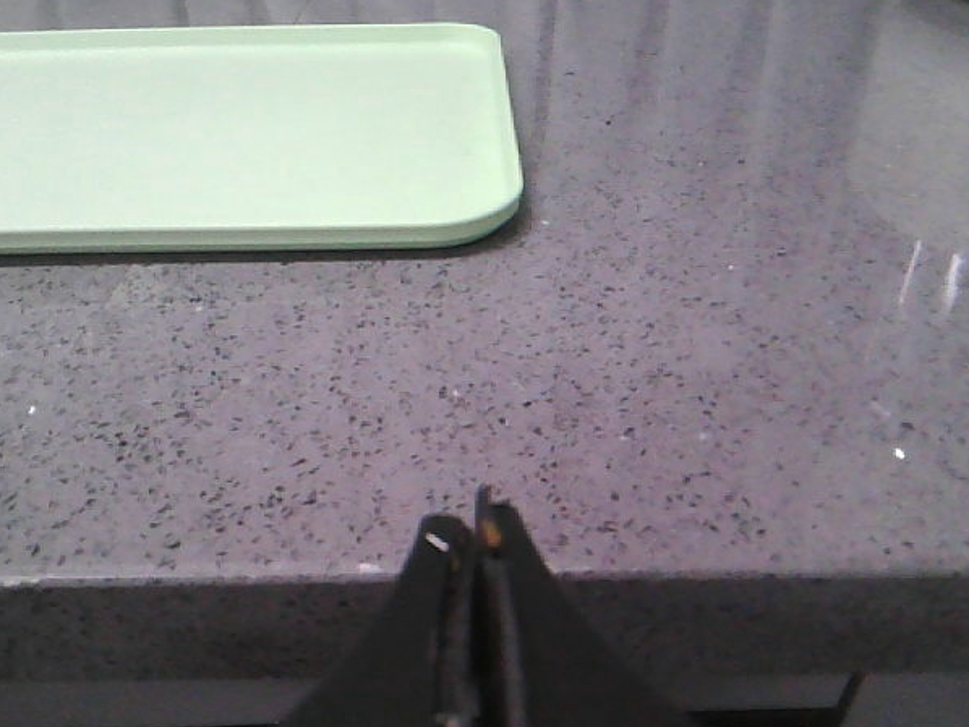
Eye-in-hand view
Relative to my fingers, the light green rectangular tray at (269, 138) is on my left.
Along where the gripper points, the separation between its tips and the light green rectangular tray is 27.6 centimetres.
The gripper-frame vertical offset from the gripper line to the light green rectangular tray comes out to 3.6 centimetres up.
